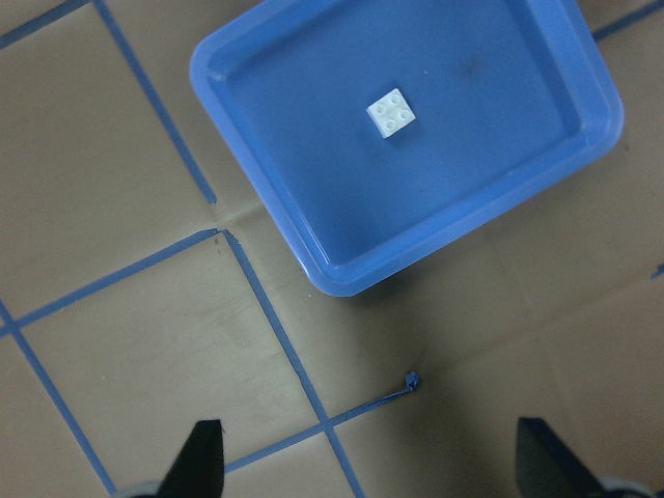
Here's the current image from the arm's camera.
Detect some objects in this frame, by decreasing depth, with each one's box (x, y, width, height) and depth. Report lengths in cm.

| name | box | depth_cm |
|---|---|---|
| blue plastic tray | [191, 0, 433, 296] | 47.5 |
| white lego brick | [367, 88, 49, 50] | 46.6 |

